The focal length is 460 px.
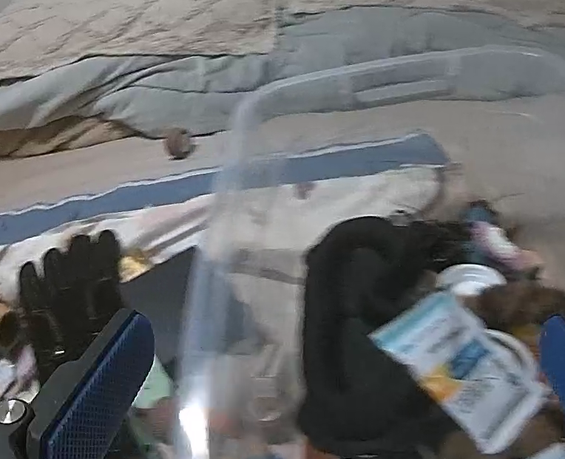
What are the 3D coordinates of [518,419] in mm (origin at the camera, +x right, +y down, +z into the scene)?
(126, 109, 213)

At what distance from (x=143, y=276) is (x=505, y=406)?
343mm

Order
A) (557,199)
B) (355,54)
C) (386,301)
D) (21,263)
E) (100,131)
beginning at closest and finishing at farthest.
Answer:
1. (386,301)
2. (557,199)
3. (21,263)
4. (355,54)
5. (100,131)

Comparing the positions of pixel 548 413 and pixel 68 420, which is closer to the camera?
pixel 68 420

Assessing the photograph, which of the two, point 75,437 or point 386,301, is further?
point 386,301

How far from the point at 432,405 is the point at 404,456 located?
0.03 meters

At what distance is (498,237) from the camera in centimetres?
34.3

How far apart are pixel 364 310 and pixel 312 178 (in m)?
0.26

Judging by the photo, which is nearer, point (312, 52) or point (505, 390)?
point (505, 390)

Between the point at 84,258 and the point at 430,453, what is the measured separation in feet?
1.31

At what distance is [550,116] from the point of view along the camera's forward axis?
30.5 cm

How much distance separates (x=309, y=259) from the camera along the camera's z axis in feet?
1.18

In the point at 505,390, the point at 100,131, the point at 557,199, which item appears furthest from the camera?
the point at 100,131

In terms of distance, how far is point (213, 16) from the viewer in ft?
2.33

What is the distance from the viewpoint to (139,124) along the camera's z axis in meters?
0.75

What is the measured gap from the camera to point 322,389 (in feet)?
0.85

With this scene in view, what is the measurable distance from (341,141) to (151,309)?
36.8cm

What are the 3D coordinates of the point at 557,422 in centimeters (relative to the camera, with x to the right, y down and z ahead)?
(13.5, 10.4, 18.7)

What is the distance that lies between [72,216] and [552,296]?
0.59 meters

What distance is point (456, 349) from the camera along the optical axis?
0.795ft

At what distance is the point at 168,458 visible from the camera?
0.34 metres

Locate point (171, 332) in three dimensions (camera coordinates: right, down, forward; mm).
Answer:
(-97, 90, 382)

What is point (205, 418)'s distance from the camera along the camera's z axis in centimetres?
16.6
